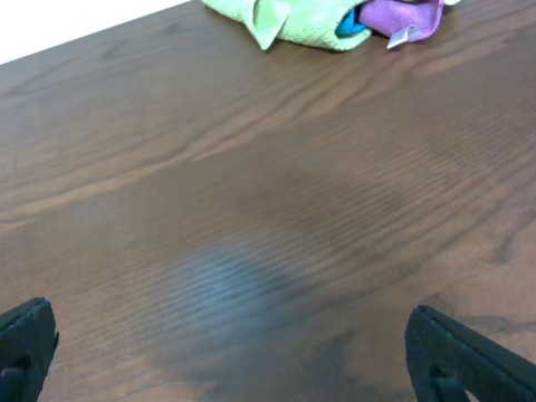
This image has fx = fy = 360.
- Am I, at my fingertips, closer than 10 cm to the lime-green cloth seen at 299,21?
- no
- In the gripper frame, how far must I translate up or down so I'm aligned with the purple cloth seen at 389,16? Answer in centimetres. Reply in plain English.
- Go 8.9 cm up.
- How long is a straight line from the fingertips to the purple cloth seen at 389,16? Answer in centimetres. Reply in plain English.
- It measures 38.2 cm.
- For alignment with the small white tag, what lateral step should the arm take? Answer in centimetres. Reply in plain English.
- 17.9 cm to the right or so.
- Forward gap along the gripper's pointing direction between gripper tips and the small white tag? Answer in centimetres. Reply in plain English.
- Roughly 32.2 cm.
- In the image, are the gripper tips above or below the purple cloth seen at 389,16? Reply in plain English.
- In the image, the gripper tips are below the purple cloth seen at 389,16.
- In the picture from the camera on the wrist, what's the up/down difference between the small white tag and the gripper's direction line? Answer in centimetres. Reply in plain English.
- Around 7.4 cm up, I think.
